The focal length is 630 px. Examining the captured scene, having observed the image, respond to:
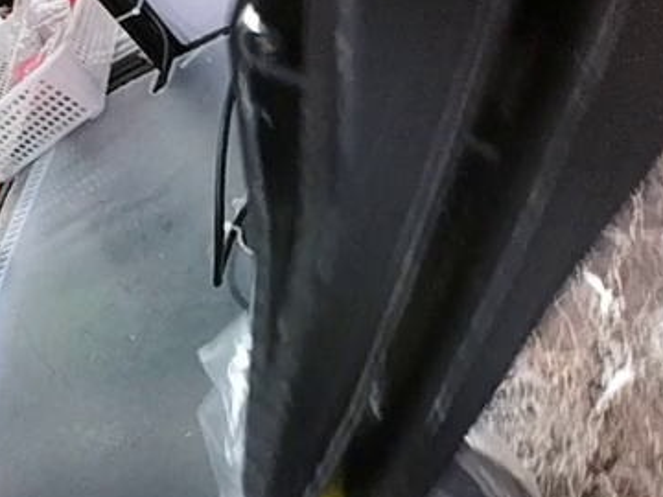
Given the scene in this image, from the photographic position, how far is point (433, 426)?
0.060 metres

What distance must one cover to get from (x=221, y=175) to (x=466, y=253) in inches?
17.63

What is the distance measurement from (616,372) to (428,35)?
0.266m

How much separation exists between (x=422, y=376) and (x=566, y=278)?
0.018 metres

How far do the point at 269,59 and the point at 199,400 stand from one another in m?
0.322

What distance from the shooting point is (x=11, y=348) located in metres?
0.517

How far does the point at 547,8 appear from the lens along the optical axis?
63 millimetres

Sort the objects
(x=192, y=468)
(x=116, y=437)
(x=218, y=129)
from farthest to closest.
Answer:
(x=218, y=129)
(x=116, y=437)
(x=192, y=468)

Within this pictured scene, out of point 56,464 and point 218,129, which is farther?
point 218,129

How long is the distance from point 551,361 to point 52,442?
352mm

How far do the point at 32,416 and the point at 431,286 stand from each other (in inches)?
18.60

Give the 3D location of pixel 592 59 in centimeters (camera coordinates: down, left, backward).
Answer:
(-1.7, -2.4, -5.3)

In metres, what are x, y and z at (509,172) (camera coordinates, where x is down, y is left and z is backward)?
(-0.007, -0.017, -0.059)

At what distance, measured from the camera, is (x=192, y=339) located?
1.352 feet

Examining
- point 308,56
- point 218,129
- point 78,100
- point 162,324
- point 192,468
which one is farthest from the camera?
point 78,100

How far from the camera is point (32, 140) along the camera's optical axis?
69.5 cm

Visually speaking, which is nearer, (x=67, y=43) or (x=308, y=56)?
(x=308, y=56)

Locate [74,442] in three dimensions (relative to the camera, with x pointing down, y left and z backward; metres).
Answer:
(0.137, 0.184, -0.410)

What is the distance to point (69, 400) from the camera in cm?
43.8

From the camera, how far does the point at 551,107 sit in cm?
5.5

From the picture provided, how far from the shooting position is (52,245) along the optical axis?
1.907ft

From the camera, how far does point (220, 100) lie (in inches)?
22.71

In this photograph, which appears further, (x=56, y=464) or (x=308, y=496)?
(x=56, y=464)
